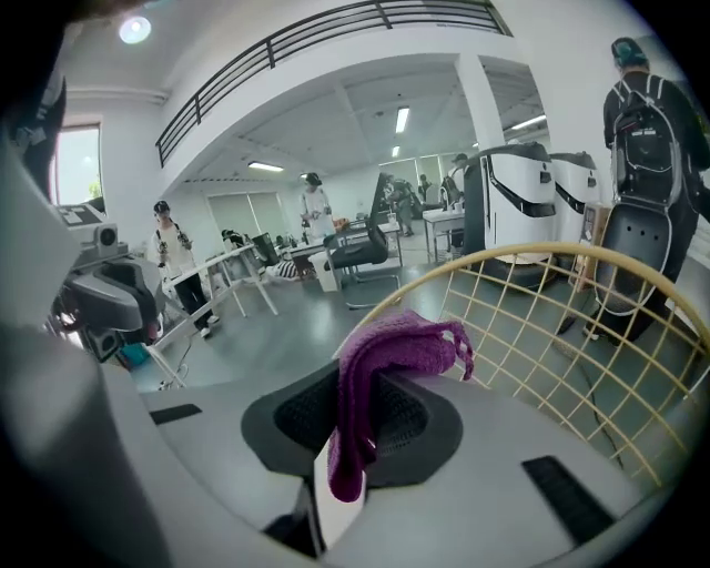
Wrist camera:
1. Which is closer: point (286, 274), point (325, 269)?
Point (325, 269)
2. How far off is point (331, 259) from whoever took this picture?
Approximately 1.24 m
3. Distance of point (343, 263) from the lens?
Approximately 1.24 m
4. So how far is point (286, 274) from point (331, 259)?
Approximately 1.52 m
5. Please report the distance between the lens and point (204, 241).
Approximately 3.23 m
